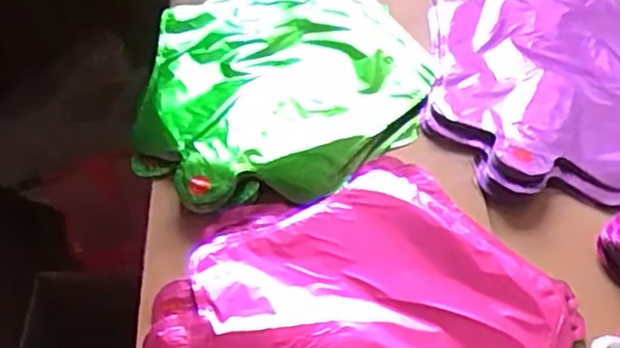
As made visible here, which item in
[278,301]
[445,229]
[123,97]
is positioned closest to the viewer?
[278,301]

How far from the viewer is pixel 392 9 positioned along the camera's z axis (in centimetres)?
65.4

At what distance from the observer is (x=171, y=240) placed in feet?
1.552

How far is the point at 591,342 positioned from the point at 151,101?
0.377 m

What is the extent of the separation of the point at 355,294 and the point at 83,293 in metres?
0.617

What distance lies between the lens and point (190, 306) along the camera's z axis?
1.429ft

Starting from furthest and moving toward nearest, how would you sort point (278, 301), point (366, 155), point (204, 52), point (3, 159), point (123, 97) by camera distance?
1. point (3, 159)
2. point (123, 97)
3. point (204, 52)
4. point (366, 155)
5. point (278, 301)

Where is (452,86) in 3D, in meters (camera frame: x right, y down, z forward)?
(0.123, -0.075, 0.565)

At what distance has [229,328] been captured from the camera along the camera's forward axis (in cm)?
41.4

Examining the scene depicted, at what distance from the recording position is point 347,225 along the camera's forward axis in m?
0.480

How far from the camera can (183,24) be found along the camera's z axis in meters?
0.610

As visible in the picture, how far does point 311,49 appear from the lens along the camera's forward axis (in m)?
0.588

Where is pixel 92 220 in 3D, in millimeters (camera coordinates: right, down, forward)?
(-314, 67, 955)

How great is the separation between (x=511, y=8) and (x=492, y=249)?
28.1 cm

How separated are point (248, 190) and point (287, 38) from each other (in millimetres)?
176

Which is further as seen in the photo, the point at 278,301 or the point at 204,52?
the point at 204,52

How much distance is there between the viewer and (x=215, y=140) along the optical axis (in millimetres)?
502

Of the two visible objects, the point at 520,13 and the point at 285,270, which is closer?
the point at 285,270

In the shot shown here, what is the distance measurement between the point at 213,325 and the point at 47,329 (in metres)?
0.616

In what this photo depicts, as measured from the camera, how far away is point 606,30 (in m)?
0.620

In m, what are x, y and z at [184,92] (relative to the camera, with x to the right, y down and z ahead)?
(-0.104, -0.068, 0.549)

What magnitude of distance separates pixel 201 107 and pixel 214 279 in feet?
0.519

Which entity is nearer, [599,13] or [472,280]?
[472,280]
